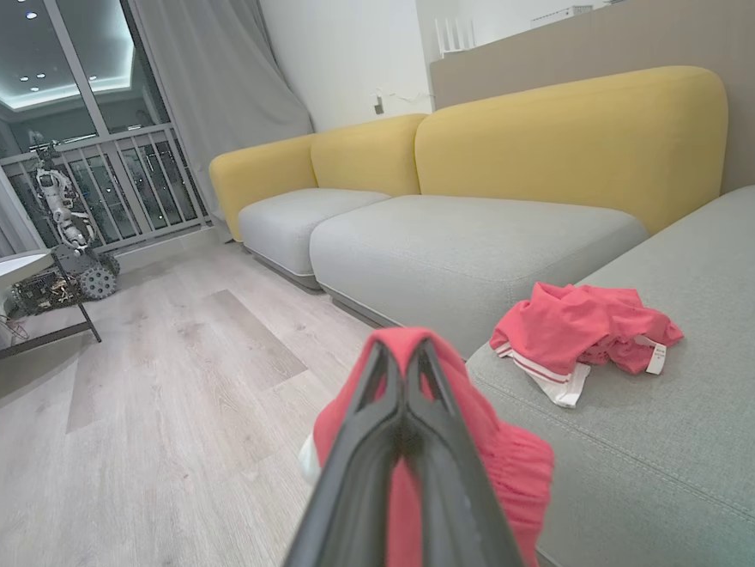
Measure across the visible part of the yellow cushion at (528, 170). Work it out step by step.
Physical span ~ 119.9 cm
Opposite edges: (421, 189), (725, 138)
Apparent span = sqrt((725 - 421)**2 + (189 - 138)**2) = 308 px
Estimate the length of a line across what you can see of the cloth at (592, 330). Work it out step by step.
Physical span ~ 17.1 cm
Opposite edges: (543, 389), (628, 288)
Apparent span = sqrt((628 - 543)**2 + (389 - 288)**2) = 132 px
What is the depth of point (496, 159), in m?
1.553
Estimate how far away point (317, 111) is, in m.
3.302
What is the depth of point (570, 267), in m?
0.948
